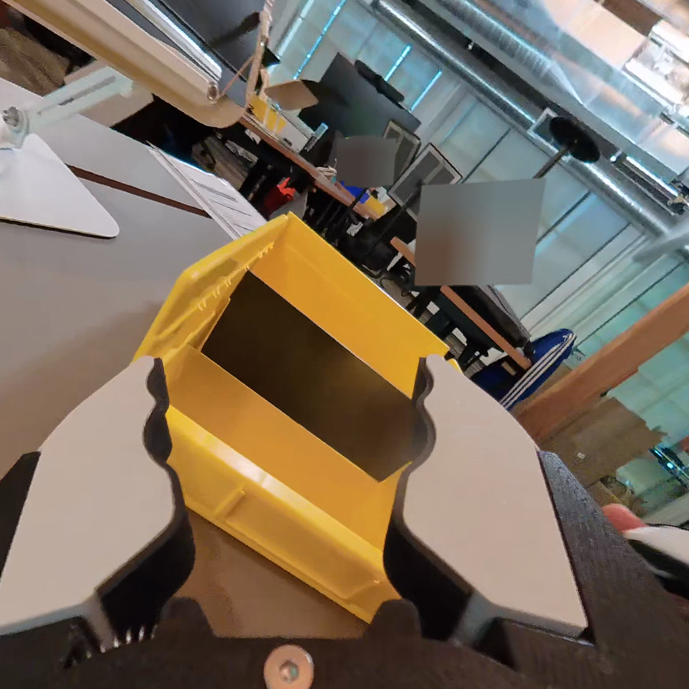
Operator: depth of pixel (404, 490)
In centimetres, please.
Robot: 7.9 cm.
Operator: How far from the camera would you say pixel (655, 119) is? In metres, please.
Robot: 4.657 m.
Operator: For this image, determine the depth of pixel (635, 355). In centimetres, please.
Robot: 261.2 cm.
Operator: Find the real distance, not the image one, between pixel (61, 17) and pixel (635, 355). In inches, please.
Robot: 118.0 in.
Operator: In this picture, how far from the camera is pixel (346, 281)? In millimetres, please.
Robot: 427 mm.
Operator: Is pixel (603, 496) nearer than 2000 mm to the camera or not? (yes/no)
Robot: No.
